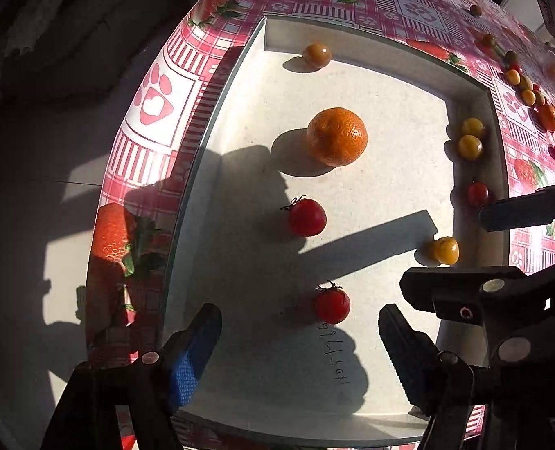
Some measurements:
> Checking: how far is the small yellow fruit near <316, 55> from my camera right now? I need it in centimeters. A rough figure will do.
About 17cm.
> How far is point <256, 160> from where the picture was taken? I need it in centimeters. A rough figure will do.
Looks like 17cm.
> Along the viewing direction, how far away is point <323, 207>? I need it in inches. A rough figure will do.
It's roughly 6in from the lens.
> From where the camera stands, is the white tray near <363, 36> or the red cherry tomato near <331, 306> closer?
Going with the red cherry tomato.
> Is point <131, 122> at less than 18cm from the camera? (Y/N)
Y
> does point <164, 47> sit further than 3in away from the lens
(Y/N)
Y
